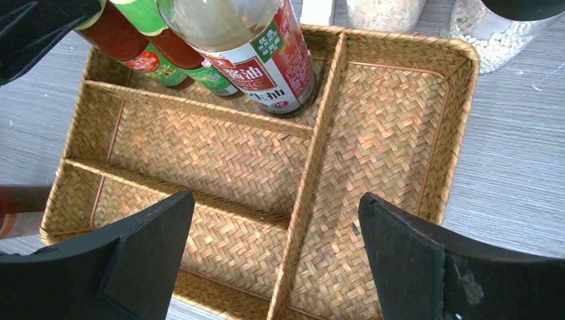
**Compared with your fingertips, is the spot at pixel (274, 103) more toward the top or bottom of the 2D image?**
top

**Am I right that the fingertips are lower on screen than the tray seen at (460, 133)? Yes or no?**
yes

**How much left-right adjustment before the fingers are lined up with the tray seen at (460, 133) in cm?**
right: 13 cm

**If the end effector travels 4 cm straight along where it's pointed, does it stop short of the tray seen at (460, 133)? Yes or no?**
yes

